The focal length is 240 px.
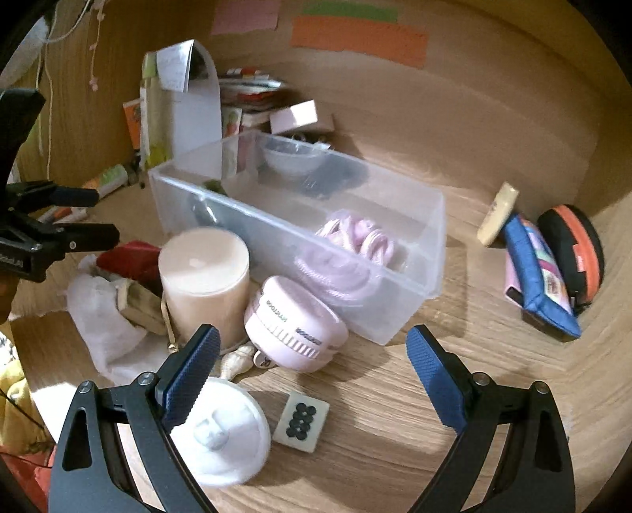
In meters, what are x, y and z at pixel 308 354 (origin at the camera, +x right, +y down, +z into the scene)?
(-0.002, 0.048, 0.120)

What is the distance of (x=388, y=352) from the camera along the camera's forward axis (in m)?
0.172

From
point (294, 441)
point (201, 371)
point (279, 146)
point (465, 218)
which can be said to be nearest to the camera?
point (201, 371)

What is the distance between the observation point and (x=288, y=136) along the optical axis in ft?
1.033

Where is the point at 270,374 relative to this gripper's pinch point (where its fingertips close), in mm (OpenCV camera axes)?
(-29, 39, 20)

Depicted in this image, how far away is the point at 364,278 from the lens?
0.470 ft

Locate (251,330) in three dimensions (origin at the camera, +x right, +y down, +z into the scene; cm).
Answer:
(-3.3, 3.8, 12.6)

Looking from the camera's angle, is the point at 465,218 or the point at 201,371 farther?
the point at 465,218

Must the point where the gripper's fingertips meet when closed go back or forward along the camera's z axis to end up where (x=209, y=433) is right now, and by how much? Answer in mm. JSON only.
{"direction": "back", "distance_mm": 37}

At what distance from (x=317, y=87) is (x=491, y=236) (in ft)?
1.138

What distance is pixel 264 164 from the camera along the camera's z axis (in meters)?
0.314

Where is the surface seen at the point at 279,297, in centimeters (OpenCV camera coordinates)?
(-1.7, 1.8, 12.5)

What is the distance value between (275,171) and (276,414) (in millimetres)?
288

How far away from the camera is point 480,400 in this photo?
53mm

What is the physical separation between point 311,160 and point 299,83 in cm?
16.5

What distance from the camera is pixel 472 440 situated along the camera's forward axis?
0.130 feet

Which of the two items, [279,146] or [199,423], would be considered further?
[279,146]

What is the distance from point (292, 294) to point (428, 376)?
8.1cm

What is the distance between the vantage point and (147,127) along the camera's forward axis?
271 millimetres

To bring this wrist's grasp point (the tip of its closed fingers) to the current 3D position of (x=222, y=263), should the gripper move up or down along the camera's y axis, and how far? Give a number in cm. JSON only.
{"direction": "up", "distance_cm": 3.6}

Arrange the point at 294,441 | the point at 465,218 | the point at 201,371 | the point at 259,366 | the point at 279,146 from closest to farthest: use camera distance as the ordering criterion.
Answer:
the point at 201,371
the point at 294,441
the point at 259,366
the point at 279,146
the point at 465,218

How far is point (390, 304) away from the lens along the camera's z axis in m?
0.146

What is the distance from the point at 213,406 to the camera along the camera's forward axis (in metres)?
0.103

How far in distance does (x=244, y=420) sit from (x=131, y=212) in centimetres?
29.7

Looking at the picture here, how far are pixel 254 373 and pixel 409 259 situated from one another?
19.5 centimetres

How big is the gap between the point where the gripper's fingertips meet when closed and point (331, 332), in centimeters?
1.0

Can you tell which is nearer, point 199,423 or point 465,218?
point 199,423
